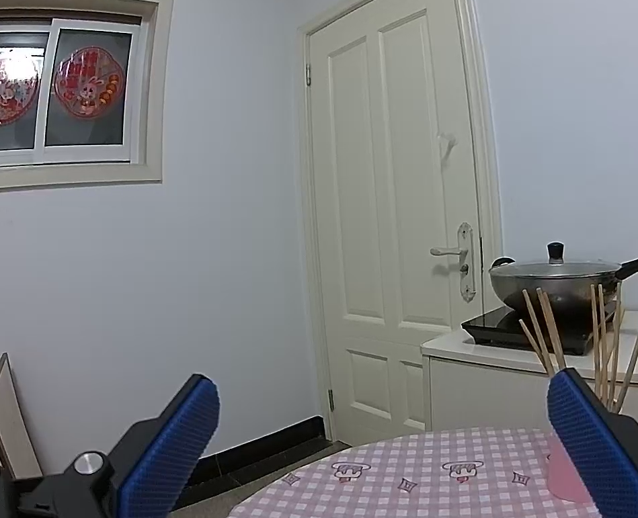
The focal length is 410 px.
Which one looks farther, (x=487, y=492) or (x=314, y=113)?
(x=314, y=113)

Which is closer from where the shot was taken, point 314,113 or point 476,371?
point 476,371

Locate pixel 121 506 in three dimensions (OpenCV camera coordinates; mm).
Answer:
(-42, 49, 66)

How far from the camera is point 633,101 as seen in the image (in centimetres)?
80.3

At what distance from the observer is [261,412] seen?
5.929 ft

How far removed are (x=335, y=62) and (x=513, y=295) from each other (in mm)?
1354

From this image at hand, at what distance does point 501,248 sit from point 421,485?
2.977 ft

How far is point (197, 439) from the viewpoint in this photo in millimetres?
103

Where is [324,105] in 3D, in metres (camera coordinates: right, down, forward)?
(0.010, -0.684, 1.779)

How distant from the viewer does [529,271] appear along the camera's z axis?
79.4 centimetres

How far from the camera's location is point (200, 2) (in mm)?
1599

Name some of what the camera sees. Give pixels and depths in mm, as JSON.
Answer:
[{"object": "cup", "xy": [563, 473], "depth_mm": 355}, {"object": "chopsticks", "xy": [603, 351], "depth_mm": 397}]

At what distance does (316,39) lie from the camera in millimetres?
1787

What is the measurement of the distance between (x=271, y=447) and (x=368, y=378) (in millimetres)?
583

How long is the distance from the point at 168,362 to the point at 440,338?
1.133 meters

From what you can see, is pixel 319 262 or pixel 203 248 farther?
pixel 319 262

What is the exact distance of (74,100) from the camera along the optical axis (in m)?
1.389

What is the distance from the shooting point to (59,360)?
128.6 cm
